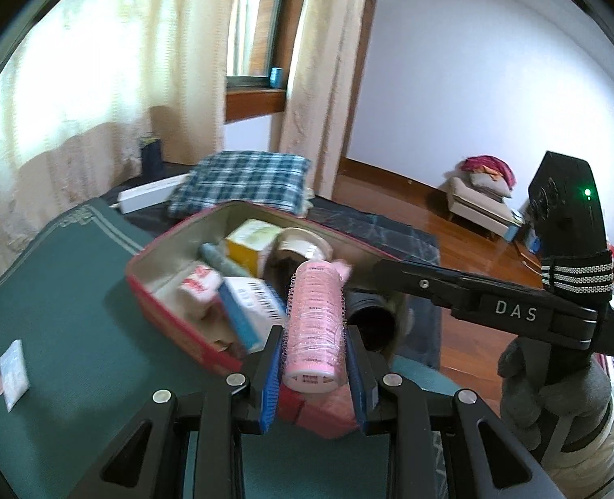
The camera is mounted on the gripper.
How far off is the surface at (297, 74) from the surface at (254, 199)? (in cm)
93.4cm
Work out how far the surface at (209, 218) is from the surface at (267, 163). (in cm)
15.1cm
Is the surface at (511, 169) at a shallower depth than the surface at (209, 218)?
no
Length of the straight line joining the surface at (428, 151) and the surface at (498, 161)? (in cm)
77.4cm
What's the camera depth reading for the surface at (498, 161)? (in cm)
185.7cm
